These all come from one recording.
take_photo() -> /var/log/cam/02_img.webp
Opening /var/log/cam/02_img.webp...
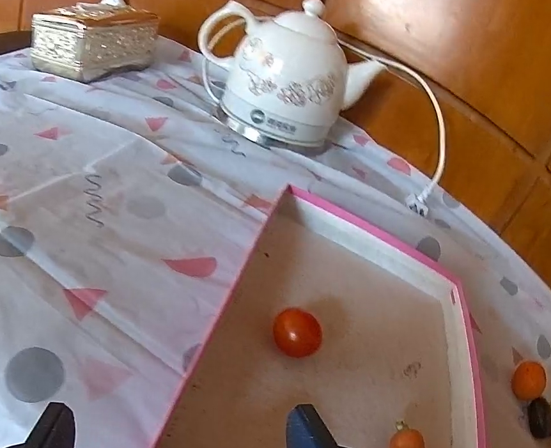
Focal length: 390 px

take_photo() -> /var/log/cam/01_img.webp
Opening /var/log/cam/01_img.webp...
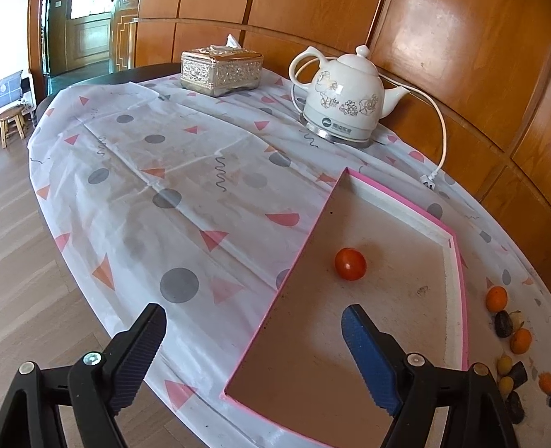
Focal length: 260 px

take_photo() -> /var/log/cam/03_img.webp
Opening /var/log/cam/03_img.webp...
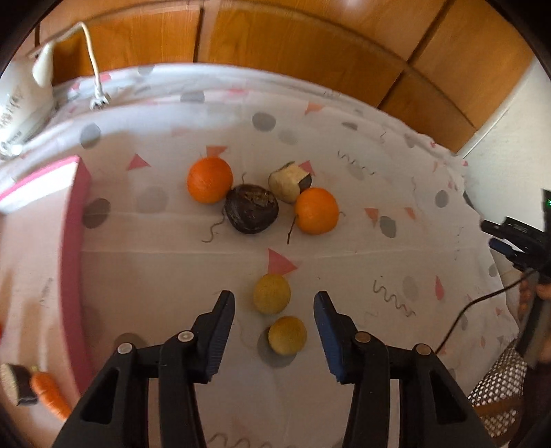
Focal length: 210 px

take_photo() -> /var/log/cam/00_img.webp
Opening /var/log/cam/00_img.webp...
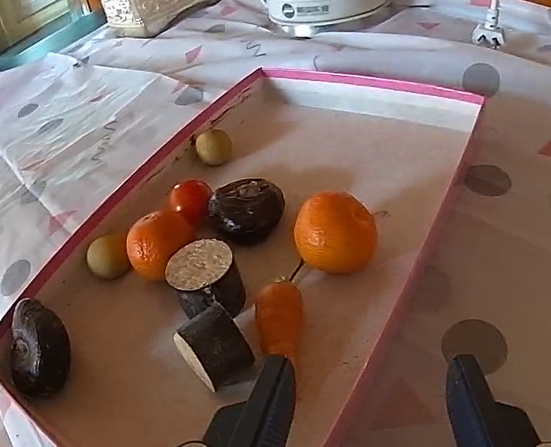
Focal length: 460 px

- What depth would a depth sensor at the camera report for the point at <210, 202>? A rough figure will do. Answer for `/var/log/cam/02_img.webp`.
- 0.33 meters.
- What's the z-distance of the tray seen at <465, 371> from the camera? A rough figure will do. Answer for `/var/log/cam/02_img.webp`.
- 0.26 meters.
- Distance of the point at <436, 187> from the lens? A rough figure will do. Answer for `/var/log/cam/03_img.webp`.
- 0.27 meters.
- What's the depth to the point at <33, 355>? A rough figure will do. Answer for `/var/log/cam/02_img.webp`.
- 0.16 meters.
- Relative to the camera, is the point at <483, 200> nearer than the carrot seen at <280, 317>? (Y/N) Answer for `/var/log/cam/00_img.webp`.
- N.
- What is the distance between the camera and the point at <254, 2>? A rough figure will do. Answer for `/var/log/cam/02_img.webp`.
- 0.59 meters.
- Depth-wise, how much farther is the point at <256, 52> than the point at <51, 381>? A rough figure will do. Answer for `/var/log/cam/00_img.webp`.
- 0.26 meters.
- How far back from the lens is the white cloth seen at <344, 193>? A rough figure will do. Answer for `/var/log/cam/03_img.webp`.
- 0.23 meters.
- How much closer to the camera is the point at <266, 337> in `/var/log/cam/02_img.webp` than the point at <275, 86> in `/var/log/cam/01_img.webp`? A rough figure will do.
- 0.38 meters.
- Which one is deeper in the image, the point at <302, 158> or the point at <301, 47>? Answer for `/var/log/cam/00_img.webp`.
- The point at <301, 47>.
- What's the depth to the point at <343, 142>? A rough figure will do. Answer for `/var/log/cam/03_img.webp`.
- 0.27 meters.
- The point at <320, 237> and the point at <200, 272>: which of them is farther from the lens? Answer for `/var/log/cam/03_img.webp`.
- The point at <320, 237>.
